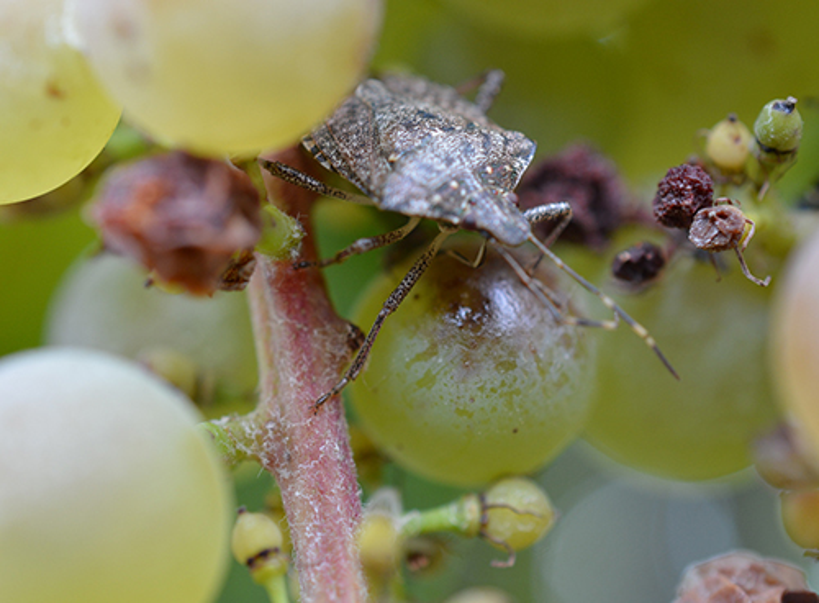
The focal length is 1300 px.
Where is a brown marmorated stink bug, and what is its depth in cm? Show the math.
Location: (438, 182)
Edge pixels: (336, 110), (674, 372)
Span in pixels = sqrt((674 - 336)^2 + (372 - 110)^2) = 428 px
Physical span: about 2.8 cm
Depth = focal length * physical span / span in pixels = 1300 * 2.8 / 428 = 8.5 cm
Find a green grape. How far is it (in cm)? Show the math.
Location: (470, 374)
Edge pixels: (354, 318), (582, 425)
Span in pixels = sqrt((582 - 354)^2 + (425 - 318)^2) = 252 px
Physical span: about 1.3 cm
Depth = focal length * physical span / span in pixels = 1300 * 1.3 / 252 = 6.7 cm
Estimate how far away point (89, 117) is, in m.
0.059
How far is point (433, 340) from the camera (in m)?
0.069
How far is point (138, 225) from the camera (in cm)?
5.2
